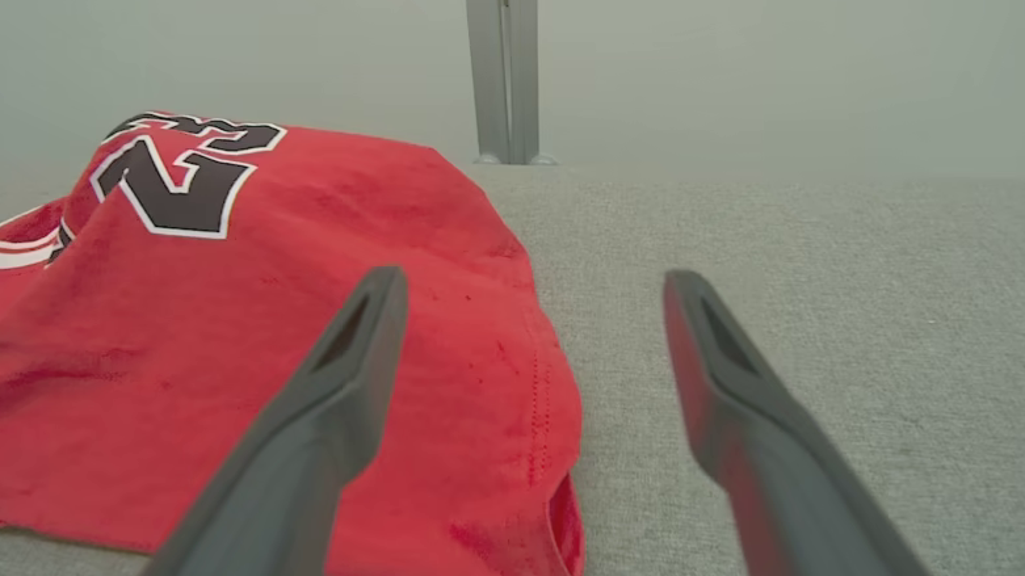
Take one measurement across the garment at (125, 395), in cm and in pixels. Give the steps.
Physical size ≈ 16.9 cm
Edge pixels: (123, 124), (127, 547)
Size in the image = √((127 − 123)² + (547 − 124)²) = 423 px
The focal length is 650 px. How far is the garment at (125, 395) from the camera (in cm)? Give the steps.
Distance from the camera = focal length × physical size ÷ size in the image = 650 × 16.9 ÷ 423 = 26.0 cm
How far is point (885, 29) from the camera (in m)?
0.65
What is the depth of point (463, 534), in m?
0.21
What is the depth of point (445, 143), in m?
0.79
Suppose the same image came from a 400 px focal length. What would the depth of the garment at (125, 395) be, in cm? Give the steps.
Distance from the camera = focal length × physical size ÷ size in the image = 400 × 16.9 ÷ 423 = 16.0 cm
